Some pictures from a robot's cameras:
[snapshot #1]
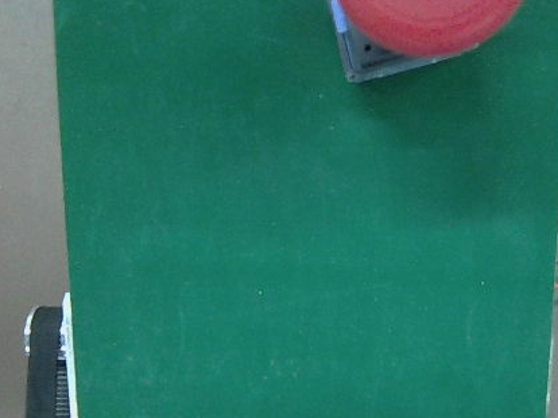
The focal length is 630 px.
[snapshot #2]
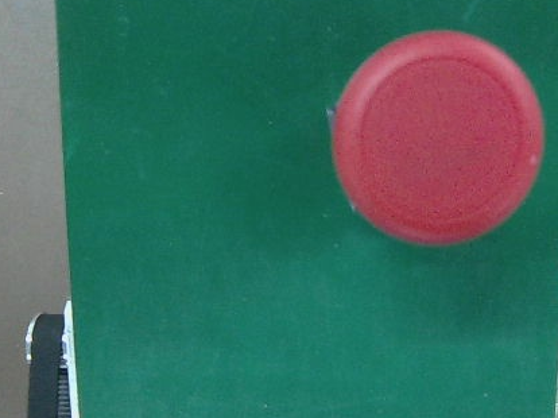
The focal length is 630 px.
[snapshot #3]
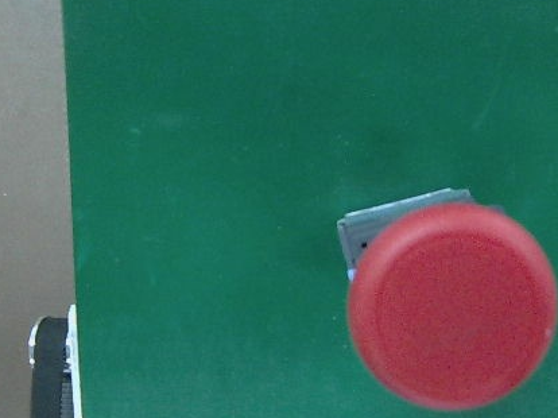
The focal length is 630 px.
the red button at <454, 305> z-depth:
0.133 m
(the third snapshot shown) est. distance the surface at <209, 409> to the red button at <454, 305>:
0.090 m
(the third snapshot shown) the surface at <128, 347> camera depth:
0.187 m
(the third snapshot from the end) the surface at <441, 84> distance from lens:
0.182 m
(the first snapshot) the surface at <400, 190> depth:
0.186 m
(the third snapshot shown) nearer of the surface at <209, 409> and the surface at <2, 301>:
the surface at <209, 409>
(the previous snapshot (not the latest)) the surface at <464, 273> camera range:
0.185 m
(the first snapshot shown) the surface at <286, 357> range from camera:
0.194 m
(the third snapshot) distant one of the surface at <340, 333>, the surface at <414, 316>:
the surface at <340, 333>
